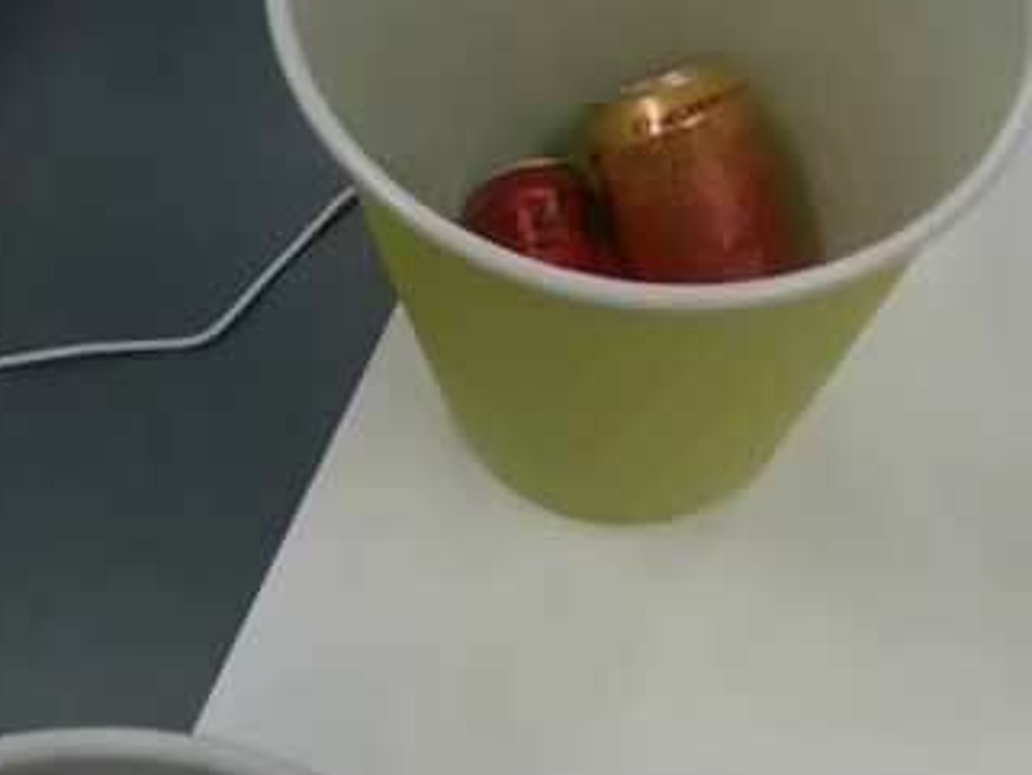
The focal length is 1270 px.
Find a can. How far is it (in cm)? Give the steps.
Pixel: (689, 175)
Edge pixels: (608, 211), (773, 156)
Apparent size = √((773 − 608)² + (211 − 156)²) = 174 px
Physical size ≈ 6.6 cm
Depth = focal length × physical size / apparent size = 1270 × 6.6 / 174 = 48.2 cm
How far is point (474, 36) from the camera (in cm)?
46.2
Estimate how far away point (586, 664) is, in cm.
50.5
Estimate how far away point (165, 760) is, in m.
0.268
